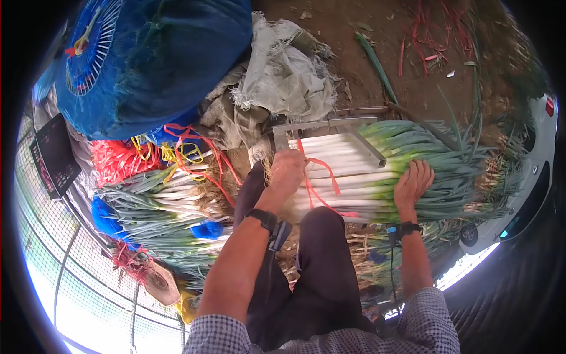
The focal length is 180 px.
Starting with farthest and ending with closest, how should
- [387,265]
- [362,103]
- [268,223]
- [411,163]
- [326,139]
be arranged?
[387,265] → [362,103] → [326,139] → [411,163] → [268,223]

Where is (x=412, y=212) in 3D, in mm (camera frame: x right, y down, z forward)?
(346, 85, 432)

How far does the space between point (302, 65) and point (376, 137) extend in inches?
14.96

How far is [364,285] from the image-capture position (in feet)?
6.685

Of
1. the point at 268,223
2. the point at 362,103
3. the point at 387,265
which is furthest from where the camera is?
the point at 387,265

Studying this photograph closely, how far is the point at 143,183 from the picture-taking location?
0.744 metres

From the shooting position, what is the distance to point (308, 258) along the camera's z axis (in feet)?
1.506

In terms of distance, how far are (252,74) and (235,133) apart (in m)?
0.301

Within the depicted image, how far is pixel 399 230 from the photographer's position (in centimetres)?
44.1

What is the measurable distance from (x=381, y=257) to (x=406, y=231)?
1228 millimetres

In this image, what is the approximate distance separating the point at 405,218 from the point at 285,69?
0.615m

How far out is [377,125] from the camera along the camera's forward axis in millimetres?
606

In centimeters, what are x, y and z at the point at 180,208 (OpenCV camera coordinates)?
(-61.5, 14.0, 86.5)

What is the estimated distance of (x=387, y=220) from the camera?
0.558m

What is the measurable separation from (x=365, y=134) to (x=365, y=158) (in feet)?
0.505

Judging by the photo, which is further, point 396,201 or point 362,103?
point 362,103

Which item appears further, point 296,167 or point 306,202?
point 306,202

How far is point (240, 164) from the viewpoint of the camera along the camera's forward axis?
2.867 ft

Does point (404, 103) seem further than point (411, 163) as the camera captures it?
Yes

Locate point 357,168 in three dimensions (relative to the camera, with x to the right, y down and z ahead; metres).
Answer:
(0.179, -0.038, 0.469)

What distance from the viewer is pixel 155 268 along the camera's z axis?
1.242 meters

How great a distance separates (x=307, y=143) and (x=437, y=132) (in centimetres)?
55.6

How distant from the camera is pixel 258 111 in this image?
627 mm
